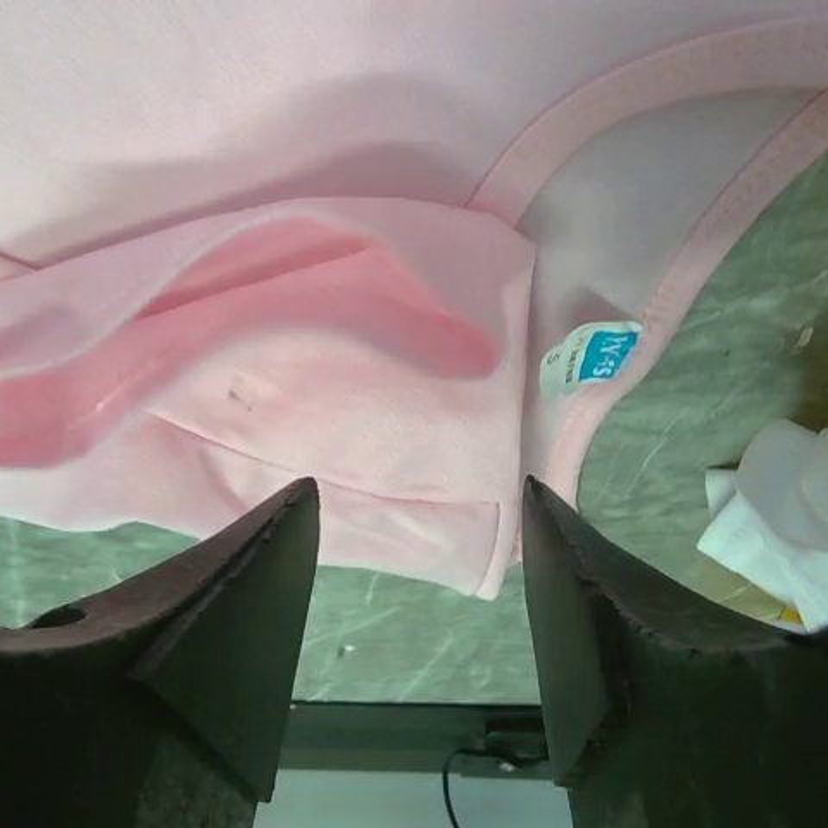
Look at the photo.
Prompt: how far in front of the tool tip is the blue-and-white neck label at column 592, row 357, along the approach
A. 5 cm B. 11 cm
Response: A

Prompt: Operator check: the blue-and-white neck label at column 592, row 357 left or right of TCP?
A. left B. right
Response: B

